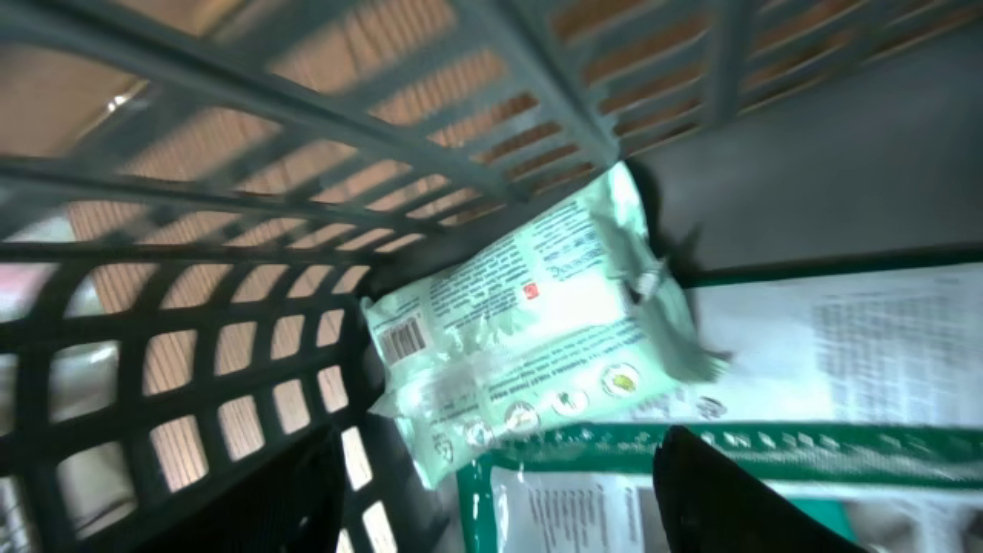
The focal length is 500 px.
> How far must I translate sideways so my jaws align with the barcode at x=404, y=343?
3 centimetres left
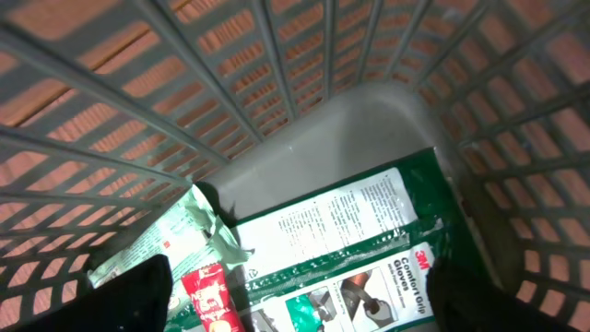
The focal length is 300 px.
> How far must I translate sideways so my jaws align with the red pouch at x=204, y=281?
7 centimetres left
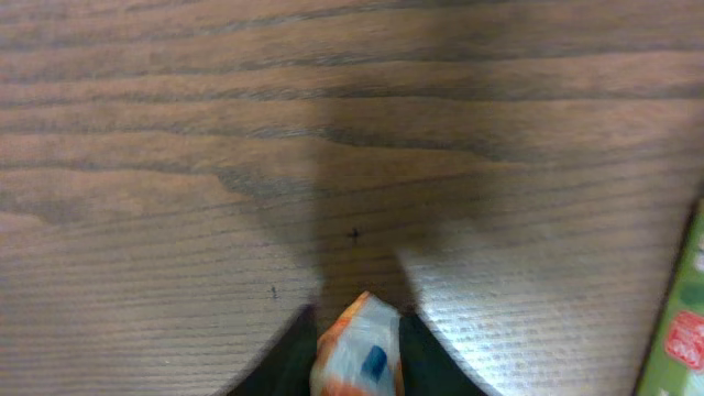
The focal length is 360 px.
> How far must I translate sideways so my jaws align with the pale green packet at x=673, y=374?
10 centimetres right
